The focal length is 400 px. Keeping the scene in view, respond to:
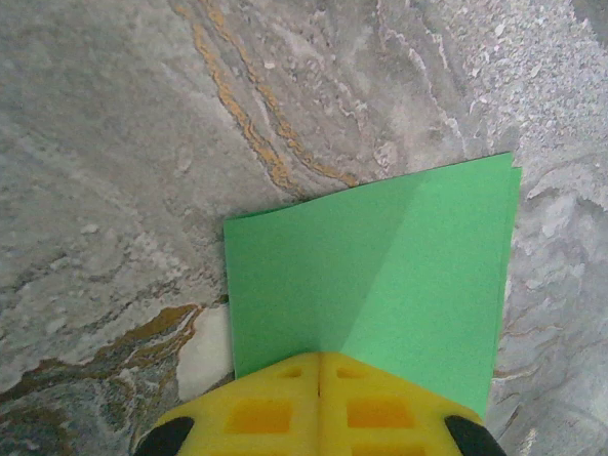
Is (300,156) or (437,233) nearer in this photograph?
(300,156)

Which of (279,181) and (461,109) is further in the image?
(461,109)

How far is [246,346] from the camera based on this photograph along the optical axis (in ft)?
0.264

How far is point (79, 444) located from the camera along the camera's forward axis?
0.067 m

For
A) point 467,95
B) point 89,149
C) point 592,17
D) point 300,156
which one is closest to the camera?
point 89,149

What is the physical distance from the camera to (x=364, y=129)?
0.278 ft

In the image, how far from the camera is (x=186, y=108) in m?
0.063

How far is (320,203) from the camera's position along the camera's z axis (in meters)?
0.082

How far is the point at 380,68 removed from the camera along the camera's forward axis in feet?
0.273

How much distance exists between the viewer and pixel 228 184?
0.071m

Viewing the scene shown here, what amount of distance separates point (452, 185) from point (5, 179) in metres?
0.095

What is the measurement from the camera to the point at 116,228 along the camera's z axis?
2.44 inches

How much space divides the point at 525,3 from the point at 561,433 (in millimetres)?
221

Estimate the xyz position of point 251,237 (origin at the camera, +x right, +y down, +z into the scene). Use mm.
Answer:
(-10, 2, 75)

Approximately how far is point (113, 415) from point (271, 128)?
0.187 ft

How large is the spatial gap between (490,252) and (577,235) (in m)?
0.067

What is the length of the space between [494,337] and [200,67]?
0.426 feet

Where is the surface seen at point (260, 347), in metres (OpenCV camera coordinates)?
(-0.009, 0.024, 0.082)

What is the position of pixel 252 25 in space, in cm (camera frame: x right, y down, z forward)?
(-0.8, -3.4, 6.6)

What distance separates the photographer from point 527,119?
0.392 ft

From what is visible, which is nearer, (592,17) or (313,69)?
(313,69)

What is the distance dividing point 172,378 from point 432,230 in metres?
0.071

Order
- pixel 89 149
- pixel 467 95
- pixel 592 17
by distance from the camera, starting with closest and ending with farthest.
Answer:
pixel 89 149 → pixel 467 95 → pixel 592 17
